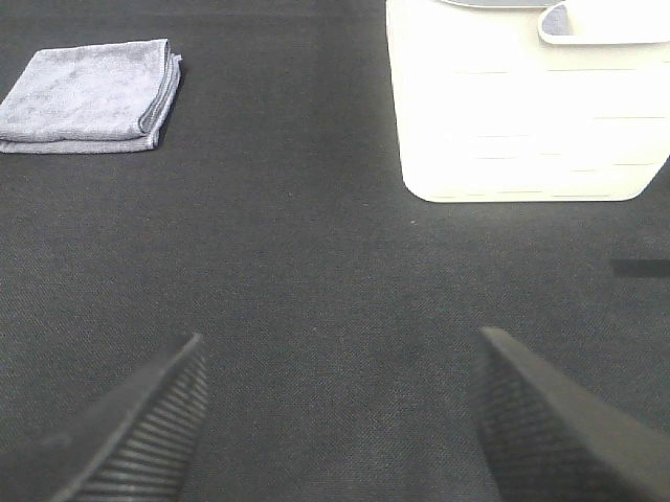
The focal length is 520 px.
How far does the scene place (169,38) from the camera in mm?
651

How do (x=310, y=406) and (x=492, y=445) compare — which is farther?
(x=310, y=406)

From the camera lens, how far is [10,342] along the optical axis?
394 mm

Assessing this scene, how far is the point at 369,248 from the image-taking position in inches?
17.44

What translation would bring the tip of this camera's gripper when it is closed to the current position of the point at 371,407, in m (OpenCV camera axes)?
(0.024, 0.088, 0.238)

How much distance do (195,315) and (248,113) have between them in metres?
0.246

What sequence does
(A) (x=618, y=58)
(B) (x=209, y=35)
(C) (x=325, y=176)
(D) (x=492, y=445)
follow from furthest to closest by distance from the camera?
(B) (x=209, y=35), (C) (x=325, y=176), (A) (x=618, y=58), (D) (x=492, y=445)

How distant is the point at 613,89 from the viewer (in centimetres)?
35.9

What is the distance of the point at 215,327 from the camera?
39.8cm

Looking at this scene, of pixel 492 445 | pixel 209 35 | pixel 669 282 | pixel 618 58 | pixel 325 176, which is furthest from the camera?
pixel 209 35

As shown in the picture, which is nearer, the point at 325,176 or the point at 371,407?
the point at 371,407

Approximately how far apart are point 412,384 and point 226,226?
0.209 m

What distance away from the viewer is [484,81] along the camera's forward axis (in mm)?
358

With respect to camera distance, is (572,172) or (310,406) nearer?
(310,406)

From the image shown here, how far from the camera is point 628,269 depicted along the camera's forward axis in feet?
1.395

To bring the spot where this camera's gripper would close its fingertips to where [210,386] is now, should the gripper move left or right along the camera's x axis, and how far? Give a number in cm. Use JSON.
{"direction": "left", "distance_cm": 8.8}

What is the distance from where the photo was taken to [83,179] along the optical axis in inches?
19.74

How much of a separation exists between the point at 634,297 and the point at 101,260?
429 millimetres

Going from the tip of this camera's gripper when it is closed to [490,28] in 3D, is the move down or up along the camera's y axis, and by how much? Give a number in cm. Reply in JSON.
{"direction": "up", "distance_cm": 15.8}

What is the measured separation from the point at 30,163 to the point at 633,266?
0.553 m

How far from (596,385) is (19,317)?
42.8cm

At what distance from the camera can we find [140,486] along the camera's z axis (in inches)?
3.25

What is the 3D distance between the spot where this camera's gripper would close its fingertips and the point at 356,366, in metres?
0.265

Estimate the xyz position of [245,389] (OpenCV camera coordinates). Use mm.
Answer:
(-63, 110, 367)

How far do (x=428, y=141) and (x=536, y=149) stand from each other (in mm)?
84

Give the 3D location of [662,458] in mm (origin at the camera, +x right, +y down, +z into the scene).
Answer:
(42, 29, 68)

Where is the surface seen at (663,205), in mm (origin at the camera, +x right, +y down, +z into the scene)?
(289, -24, 467)
